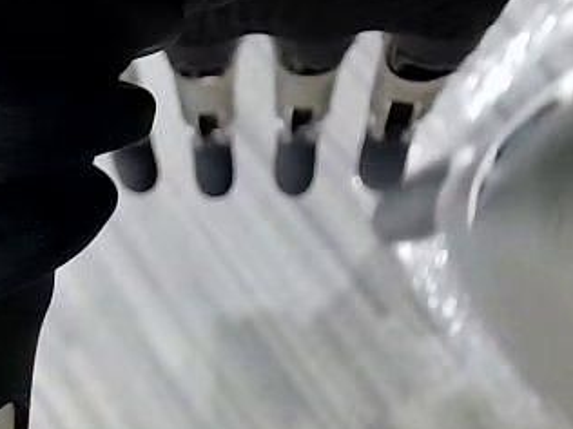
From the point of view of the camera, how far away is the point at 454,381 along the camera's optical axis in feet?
1.873

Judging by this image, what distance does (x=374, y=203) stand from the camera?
58.2 centimetres

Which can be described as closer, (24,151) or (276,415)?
(24,151)

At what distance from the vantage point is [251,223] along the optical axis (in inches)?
23.97

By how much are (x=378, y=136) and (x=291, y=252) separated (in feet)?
1.448

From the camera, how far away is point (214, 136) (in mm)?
154

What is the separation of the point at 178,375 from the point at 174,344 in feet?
0.121

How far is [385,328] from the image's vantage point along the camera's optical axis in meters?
0.583

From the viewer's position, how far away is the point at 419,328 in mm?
576

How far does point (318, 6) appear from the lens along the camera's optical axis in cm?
8.3

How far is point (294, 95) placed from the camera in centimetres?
15.1

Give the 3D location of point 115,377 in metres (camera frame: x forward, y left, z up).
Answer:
(0.649, 0.210, -0.200)

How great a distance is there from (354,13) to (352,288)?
518 mm

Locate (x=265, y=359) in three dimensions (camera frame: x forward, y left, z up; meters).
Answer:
(0.608, 0.024, -0.162)

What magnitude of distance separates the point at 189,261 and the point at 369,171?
1.549 ft

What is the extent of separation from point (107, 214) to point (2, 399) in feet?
0.098

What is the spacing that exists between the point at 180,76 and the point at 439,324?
0.500m

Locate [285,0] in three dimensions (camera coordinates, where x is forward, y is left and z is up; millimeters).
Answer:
(80, 0, 30)

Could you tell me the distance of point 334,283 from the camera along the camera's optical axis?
0.593 meters

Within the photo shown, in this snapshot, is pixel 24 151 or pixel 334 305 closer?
pixel 24 151
